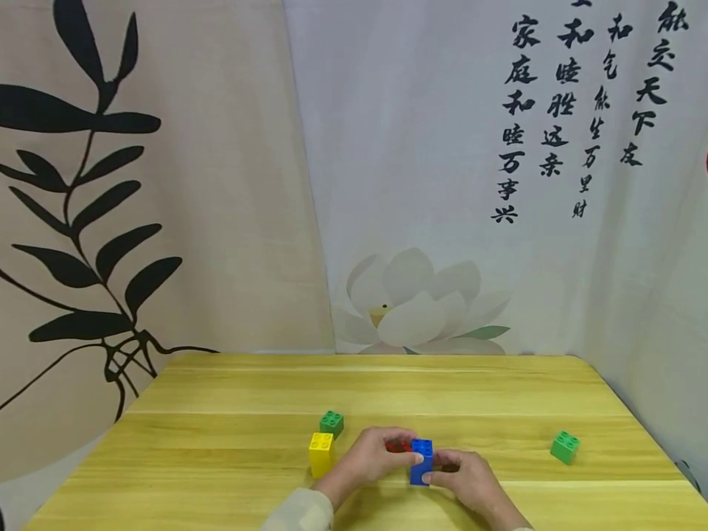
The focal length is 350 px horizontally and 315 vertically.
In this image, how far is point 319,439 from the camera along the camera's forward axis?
0.546m

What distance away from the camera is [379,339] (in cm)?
82.9

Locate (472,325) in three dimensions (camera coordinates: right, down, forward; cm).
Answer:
(27.8, 15.4, 80.3)

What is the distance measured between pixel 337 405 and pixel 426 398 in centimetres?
18.3

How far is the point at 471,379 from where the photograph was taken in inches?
30.08

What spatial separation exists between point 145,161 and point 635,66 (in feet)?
2.766

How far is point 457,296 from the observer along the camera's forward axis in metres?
0.761

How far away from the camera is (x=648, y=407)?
2.018 ft

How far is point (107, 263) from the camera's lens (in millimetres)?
689

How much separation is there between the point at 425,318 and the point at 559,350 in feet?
1.160

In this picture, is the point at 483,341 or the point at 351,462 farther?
the point at 483,341

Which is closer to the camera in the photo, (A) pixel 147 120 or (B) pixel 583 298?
(A) pixel 147 120

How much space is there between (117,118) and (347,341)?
634 millimetres

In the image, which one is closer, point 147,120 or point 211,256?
point 147,120

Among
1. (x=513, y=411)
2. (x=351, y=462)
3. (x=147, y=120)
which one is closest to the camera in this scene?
(x=351, y=462)

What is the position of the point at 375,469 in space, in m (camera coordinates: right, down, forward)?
(0.029, 0.304, 0.474)

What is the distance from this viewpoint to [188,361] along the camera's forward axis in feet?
2.799

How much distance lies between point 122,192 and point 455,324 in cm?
71.9

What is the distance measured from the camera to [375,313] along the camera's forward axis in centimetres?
79.7

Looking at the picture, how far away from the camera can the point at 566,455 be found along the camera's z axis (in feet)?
1.844

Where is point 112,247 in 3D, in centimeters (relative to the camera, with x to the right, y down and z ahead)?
(-43.6, -3.6, 68.5)

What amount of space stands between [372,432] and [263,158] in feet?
1.698

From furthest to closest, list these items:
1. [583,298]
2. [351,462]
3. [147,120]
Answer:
[583,298], [147,120], [351,462]
